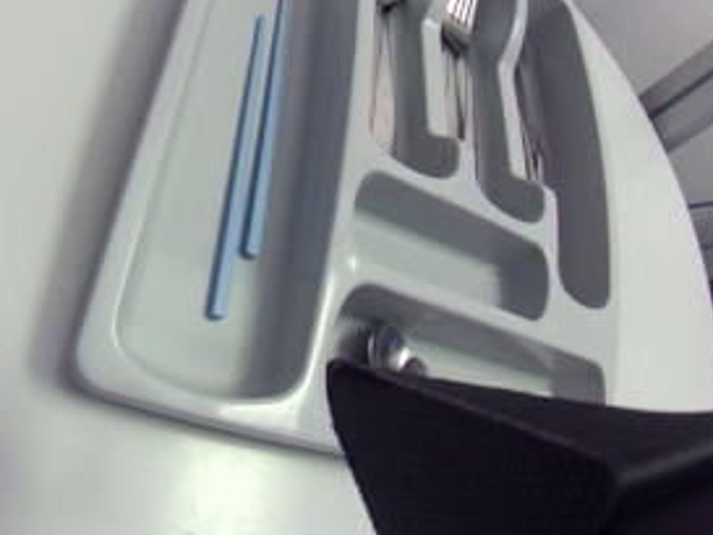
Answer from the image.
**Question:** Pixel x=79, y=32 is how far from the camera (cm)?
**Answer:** 25.1 cm

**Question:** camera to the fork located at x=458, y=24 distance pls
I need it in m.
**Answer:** 0.401 m

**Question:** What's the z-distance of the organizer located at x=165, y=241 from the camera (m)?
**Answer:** 0.241 m

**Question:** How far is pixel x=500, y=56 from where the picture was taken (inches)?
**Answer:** 15.3 in

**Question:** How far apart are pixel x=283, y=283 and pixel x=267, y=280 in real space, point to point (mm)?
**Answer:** 7 mm

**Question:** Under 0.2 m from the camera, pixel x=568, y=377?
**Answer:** no

